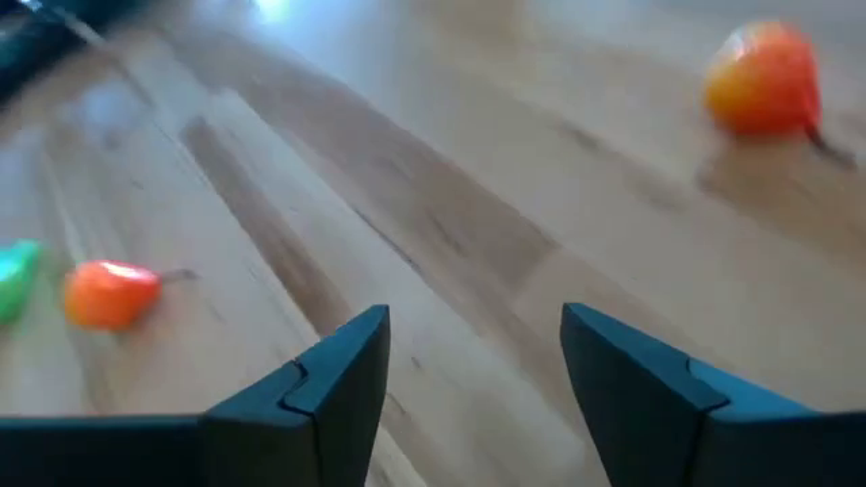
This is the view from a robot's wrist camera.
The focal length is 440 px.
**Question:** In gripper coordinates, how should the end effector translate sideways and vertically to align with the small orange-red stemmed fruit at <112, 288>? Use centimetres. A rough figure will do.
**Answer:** 16cm to the left, 3cm down.

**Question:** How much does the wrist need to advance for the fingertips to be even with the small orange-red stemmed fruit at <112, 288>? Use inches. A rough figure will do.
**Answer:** Around 3in.

